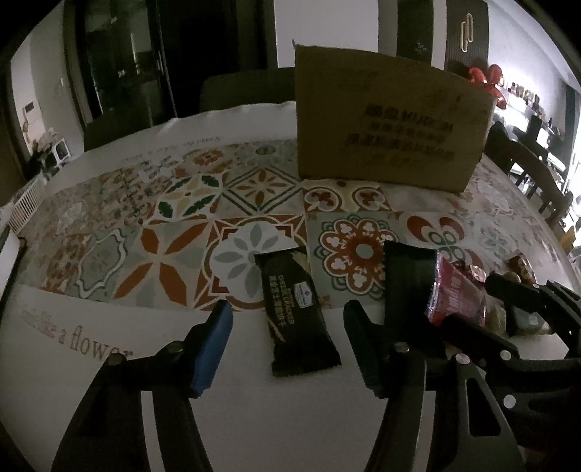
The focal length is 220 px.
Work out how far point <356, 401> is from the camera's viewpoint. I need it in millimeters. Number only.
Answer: 103
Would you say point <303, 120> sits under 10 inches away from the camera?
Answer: yes
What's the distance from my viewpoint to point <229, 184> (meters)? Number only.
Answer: 0.250
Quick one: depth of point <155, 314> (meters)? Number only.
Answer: 0.144
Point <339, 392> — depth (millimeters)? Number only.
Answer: 108
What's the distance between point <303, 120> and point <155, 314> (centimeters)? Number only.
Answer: 21.6
